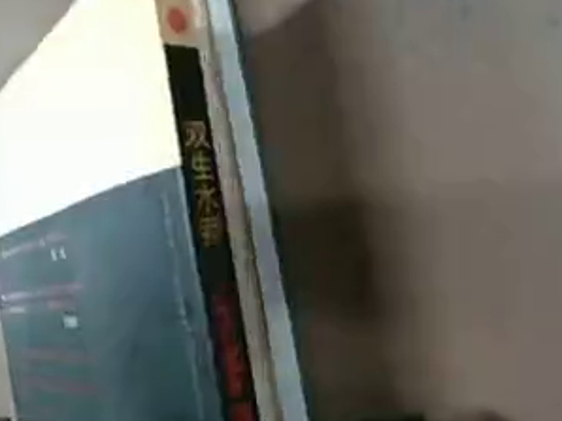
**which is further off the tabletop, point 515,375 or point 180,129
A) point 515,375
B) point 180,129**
B) point 180,129

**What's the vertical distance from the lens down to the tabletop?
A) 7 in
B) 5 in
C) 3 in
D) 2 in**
B) 5 in

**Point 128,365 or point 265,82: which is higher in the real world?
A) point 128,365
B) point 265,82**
A) point 128,365

